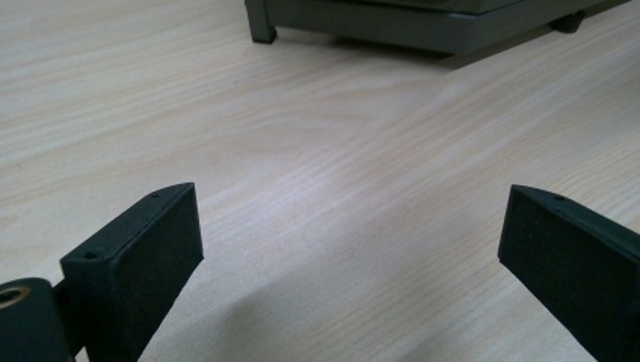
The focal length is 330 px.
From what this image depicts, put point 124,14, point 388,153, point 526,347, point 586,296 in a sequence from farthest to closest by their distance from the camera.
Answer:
point 124,14
point 388,153
point 526,347
point 586,296

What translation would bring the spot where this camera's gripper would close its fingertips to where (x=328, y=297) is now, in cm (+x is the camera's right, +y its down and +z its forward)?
(-0.6, 4.5, 3.3)

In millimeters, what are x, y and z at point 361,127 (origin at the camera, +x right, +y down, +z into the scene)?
(27, -35, 214)

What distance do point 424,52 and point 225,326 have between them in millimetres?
250

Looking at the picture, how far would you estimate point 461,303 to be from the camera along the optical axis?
146 mm

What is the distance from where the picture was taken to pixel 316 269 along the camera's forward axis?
0.15 meters

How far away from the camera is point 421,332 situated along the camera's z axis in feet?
0.45

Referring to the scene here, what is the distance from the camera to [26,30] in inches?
10.99

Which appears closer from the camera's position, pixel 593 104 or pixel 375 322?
pixel 375 322

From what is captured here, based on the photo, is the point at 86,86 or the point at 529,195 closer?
the point at 529,195

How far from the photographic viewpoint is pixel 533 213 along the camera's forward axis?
0.273 ft

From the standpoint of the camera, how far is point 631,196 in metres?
0.18

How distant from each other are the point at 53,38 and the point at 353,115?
0.26 meters

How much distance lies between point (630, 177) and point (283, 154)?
20.6 cm

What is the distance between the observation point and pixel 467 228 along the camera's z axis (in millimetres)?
169

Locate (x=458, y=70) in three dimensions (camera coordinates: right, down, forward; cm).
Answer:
(10.8, -8.7, 25.6)

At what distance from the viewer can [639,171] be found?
19.4cm

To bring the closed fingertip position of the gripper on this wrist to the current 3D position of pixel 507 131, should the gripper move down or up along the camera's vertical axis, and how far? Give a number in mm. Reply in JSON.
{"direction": "up", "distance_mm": 40}

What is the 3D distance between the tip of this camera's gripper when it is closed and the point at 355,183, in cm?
7.3

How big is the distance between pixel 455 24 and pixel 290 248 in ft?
0.63

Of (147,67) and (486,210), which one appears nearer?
(486,210)

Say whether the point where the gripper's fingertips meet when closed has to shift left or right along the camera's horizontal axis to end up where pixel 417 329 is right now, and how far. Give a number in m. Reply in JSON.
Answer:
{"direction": "right", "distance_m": 0.032}

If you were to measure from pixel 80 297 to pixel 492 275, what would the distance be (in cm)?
15.9

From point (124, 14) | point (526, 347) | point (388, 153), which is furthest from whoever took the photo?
point (124, 14)

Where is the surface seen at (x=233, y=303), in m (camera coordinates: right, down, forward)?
(-0.038, 0.054, 0.144)

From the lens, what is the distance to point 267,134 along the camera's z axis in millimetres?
209
